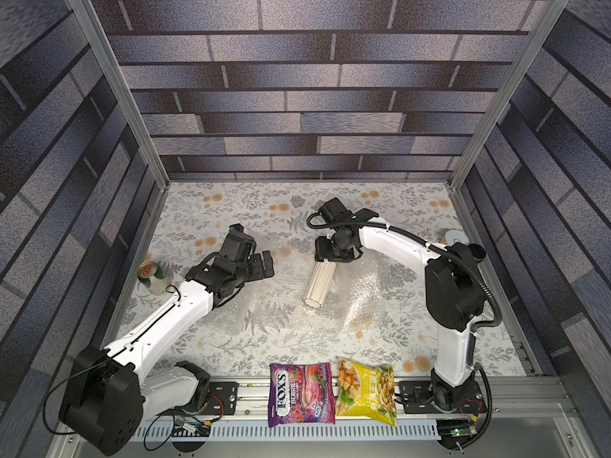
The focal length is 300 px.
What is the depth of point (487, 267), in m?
1.04
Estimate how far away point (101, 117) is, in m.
0.88
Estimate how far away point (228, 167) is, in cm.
122.3
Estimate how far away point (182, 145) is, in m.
1.14
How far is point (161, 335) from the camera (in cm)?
47.0
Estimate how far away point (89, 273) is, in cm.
82.6
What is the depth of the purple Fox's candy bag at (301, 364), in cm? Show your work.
Endpoints: (269, 364), (333, 363)
Physical span ≈ 16.5 cm
Span in pixels = √((333 - 269)² + (364 - 363)²) = 64 px
Depth = focal length × physical span / span in pixels = 300 × 16.5 / 64 = 77.3 cm
